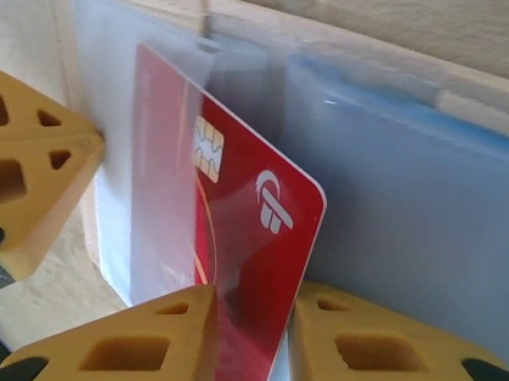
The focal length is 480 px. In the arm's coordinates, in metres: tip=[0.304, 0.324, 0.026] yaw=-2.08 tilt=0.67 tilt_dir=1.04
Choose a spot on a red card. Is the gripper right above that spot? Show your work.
Red card: at (260, 208)
Going straight down, the gripper lands at: (254, 304)
Offset right in the image ≈ 0.004 m
Offset up in the image ≈ 0.026 m
Image right, in the arm's axes = (cos(yaw), sin(yaw)) = (cos(-2.08), sin(-2.08)) = (-0.487, -0.873)
Image up, in the arm's axes = (-sin(yaw), cos(yaw)) = (0.873, -0.487)
Move = offset right × image right + offset up × image up = 0.004 × (-0.487, -0.873) + 0.026 × (0.873, -0.487) = (0.021, -0.016) m
Goal = tip + move = (0.304, 0.324) + (0.021, -0.016) = (0.325, 0.308) m
Length of the move = √(0.021² + (-0.016)²) = 0.026 m
Lined up (within 0.02 m)? 0.026 ≥ 0.02, so no
